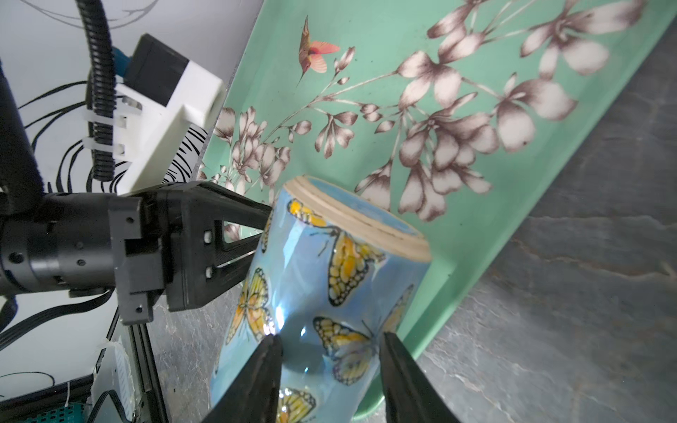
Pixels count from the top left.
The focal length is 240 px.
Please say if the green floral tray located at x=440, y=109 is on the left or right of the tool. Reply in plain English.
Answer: The green floral tray located at x=440, y=109 is positioned to the gripper's right.
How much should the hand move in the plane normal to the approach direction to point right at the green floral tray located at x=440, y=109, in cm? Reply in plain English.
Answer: The alignment correction needed for the green floral tray located at x=440, y=109 in the end effector's frame is 7cm right and 7cm up.
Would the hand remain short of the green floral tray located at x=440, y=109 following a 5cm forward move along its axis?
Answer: yes
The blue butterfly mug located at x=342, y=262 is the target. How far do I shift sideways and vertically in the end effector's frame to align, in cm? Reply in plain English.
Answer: Aligning the claw with the blue butterfly mug located at x=342, y=262 in the end effector's frame takes 1cm right and 3cm up.
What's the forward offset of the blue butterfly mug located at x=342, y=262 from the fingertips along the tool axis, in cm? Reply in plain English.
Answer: For the fingertips to be even with the blue butterfly mug located at x=342, y=262, the arm must advance 1cm.
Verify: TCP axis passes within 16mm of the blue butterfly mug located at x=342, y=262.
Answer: no
